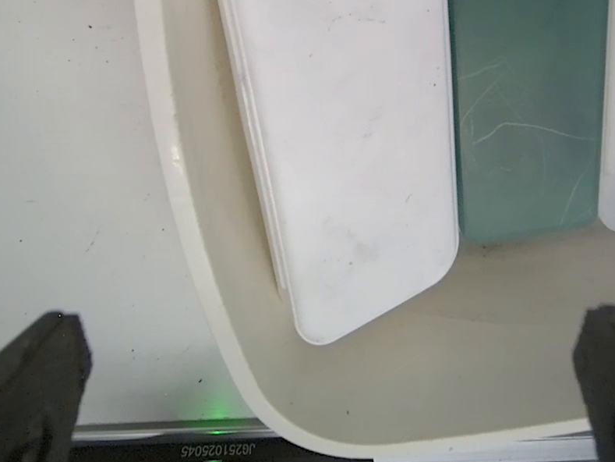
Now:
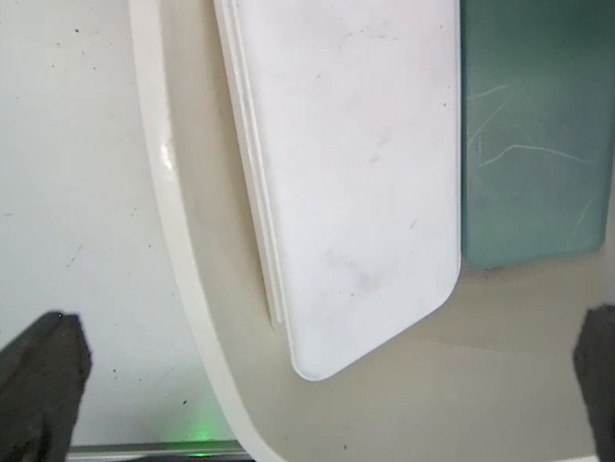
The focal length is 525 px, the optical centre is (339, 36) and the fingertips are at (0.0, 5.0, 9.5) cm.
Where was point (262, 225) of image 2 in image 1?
[263, 195]
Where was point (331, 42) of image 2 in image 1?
[322, 24]
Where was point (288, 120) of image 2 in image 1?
[285, 98]
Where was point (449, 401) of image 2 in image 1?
[451, 369]
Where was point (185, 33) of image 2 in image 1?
[188, 22]
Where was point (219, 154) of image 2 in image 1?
[224, 134]
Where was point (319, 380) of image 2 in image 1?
[322, 344]
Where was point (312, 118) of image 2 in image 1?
[307, 95]
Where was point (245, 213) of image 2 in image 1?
[250, 187]
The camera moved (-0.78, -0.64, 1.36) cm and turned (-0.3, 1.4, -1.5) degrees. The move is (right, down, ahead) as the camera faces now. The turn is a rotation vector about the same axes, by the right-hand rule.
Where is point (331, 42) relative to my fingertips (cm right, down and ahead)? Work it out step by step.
Match in image 1: (322, 24)
Lens distortion: small
Without the rotation = (322, 24) rotated by (0.3, -1.4, 1.5) degrees = (310, 21)
Shift in x = 310 − 331 = -21 px
Pixels from centre = 310 − 339 = -29 px
Depth = (focal length × move right − pixels from centre × move ahead) ÷ shift = (525 × (-0.78) − (-29) × 1.36) ÷ (-21) = (-409.5 − (-39.44)) ÷ (-21) = -370.06 ÷ (-21) = 17.6 cm
Right of the camera = (x − centre x) × depth ÷ focal length = (331 − 339) × 17.6 ÷ 525 = -0.3 cm
Down from the camera = (y − centre y) × depth ÷ focal length = (42 − 36) × 17.6 ÷ 525 = 0.2 cm
From the fingertips = (right, down, depth) − fingertips = (-0.3, 0.2, 17.6) − (0.0, 5.0, 9.5) = (-0.3, -4.8, 8.1) cm
Between the fingers? no
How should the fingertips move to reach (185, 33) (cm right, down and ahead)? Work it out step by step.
Match in image 1: (188, 22)
Lens distortion: small
Without the rotation = (188, 22) rotated by (0.3, -1.4, 1.5) degrees = (174, 15)
Shift in y = 15 − 33 = -18 px
Pixels from centre = 15 − 36 = -21 px
Depth = (focal length × move down − pixels from centre × move ahead) ÷ shift = (525 × (-0.64) − (-21) × 1.36) ÷ (-18) = (-336 − (-28.56)) ÷ (-18) = -307.44 ÷ (-18) = 17.1 cm
Right of the camera = (x − centre x) × depth ÷ focal length = (185 − 339) × 17.1 ÷ 525 = -5.0 cm
Down from the camera = (y − centre y) × depth ÷ focal length = (33 − 36) × 17.1 ÷ 525 = -0.1 cm
From the fingertips = (right, down, depth) − fingertips = (-5.0, -0.1, 17.1) − (0.0, 5.0, 9.5) = (-5.0, -5.1, 7.6) cm
Between the fingers? no
